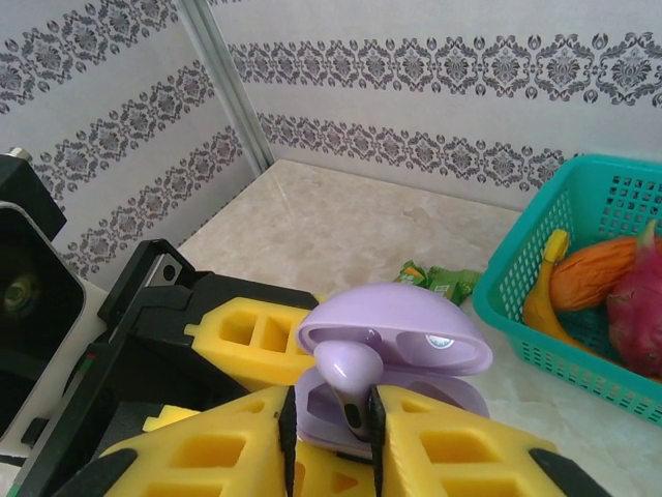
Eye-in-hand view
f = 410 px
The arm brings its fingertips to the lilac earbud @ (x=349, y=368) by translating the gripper 0.003 m to the right, 0.008 m up and 0.004 m forward.
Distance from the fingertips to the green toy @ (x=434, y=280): 0.442 m.
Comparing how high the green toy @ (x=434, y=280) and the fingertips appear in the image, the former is higher.
